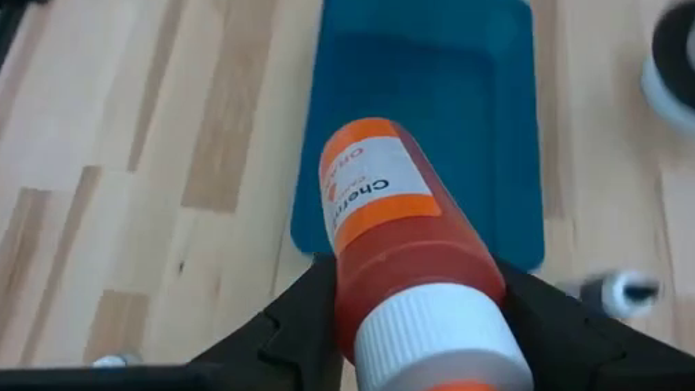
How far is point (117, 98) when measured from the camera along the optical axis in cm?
41.2

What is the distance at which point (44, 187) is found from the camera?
383 millimetres

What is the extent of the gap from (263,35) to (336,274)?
0.399 m

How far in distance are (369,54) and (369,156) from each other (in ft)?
1.135

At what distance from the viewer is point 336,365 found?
0.087 m

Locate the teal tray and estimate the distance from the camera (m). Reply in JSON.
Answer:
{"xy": [430, 95], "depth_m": 0.430}

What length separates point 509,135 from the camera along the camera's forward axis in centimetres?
39.9

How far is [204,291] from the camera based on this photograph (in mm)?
364

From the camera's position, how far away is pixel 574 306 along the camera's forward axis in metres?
0.074

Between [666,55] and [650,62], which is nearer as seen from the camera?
[666,55]

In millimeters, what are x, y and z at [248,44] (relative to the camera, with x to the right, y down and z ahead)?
(-96, -147, 438)

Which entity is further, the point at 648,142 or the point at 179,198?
the point at 648,142

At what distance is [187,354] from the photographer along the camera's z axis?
1.143 ft

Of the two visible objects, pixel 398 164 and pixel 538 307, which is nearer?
pixel 538 307

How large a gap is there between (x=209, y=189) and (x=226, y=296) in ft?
0.306

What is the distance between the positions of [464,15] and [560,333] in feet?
1.299

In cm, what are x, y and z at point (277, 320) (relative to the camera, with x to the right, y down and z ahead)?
(-1.1, 2.0, 7.2)

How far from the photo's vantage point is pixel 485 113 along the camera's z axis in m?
0.428
